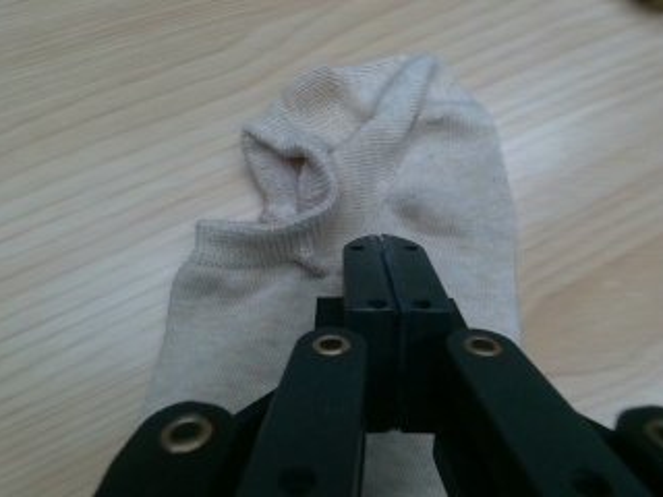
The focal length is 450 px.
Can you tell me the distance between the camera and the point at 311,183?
0.11 metres

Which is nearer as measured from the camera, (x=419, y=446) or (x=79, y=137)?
(x=419, y=446)

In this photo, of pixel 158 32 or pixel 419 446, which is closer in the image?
pixel 419 446

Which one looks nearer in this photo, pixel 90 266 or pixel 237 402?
pixel 237 402

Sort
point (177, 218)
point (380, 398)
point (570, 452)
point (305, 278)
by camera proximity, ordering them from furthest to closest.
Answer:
point (177, 218)
point (305, 278)
point (380, 398)
point (570, 452)

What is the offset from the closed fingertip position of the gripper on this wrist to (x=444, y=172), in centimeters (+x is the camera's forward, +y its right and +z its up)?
(0.4, 1.9, 2.7)

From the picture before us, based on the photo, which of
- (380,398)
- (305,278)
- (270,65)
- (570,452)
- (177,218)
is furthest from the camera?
(270,65)

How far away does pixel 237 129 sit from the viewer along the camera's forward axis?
138 millimetres

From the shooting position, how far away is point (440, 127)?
12.5 cm

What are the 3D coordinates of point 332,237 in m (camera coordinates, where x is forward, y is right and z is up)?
(0.105, 0.000, 0.003)

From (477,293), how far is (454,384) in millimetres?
37

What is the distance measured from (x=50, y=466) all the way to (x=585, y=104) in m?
0.18

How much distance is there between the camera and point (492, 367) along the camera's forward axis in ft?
0.21

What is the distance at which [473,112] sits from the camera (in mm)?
134

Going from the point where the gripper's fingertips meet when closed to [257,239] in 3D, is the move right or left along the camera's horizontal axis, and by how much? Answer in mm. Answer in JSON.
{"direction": "left", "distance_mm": 27}

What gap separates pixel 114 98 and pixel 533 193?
131mm

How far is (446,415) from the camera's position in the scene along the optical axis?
2.83 inches

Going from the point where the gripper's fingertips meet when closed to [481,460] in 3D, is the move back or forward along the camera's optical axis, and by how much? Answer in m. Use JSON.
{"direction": "back", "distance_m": 0.053}

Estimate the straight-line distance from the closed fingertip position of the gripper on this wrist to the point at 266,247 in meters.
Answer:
0.03

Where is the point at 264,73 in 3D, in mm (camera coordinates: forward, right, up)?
(146, -22, 57)

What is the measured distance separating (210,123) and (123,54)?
0.04 m

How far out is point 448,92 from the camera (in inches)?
5.44

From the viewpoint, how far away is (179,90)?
0.14 metres

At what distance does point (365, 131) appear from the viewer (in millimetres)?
118

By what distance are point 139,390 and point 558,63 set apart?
15.9 centimetres

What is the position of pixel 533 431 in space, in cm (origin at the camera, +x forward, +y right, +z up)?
(5.3, 2.4, -2.2)

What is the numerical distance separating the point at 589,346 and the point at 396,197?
6.1cm
